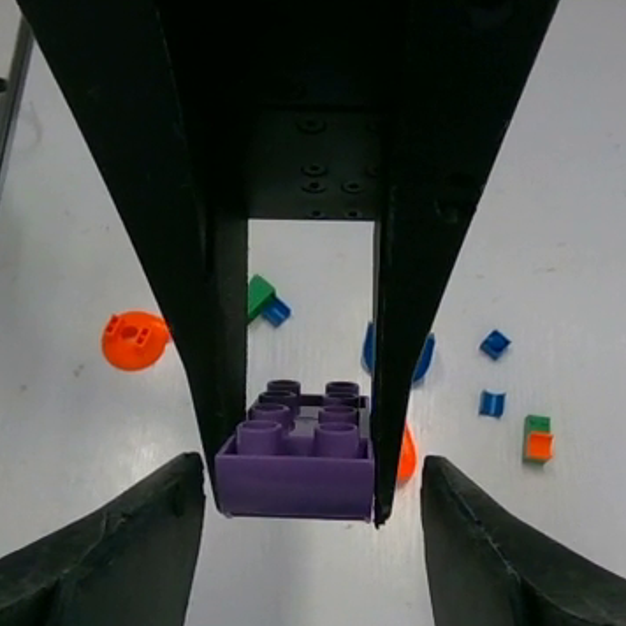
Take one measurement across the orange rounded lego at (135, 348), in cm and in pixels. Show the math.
Real size: about 4.3 cm
Edge pixels: (135, 312), (135, 370)
Size in the image = 370 - 312 = 58 px
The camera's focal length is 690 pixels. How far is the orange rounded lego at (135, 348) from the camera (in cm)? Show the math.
Depth = focal length * real size / size in the image = 690 * 4.3 / 58 = 51.2 cm
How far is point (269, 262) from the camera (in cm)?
52.9
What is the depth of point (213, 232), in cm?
13.4
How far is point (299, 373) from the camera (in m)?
0.501
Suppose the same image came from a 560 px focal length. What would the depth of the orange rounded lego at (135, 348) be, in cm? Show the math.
Depth = focal length * real size / size in the image = 560 * 4.3 / 58 = 41.5 cm
